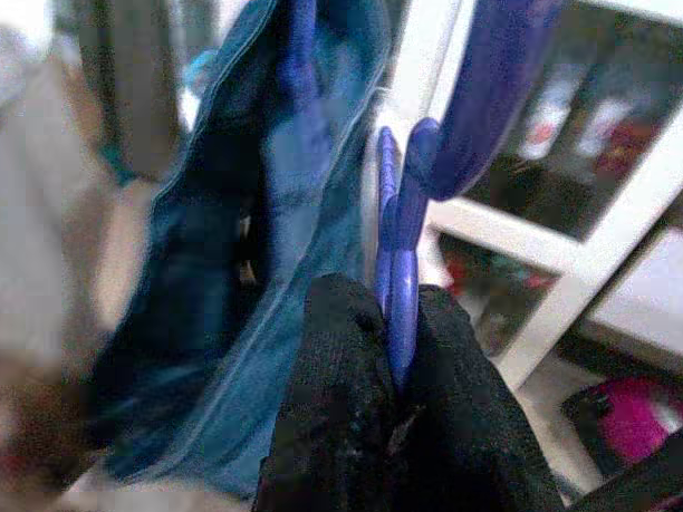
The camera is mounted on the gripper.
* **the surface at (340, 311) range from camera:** 7.4 centimeters
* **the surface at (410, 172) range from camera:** 7.3 centimeters
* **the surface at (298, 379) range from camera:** 6.5 centimeters
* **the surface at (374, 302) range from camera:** 7.9 centimeters
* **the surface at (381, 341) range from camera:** 7.2 centimeters
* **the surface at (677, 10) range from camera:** 50.5 centimeters
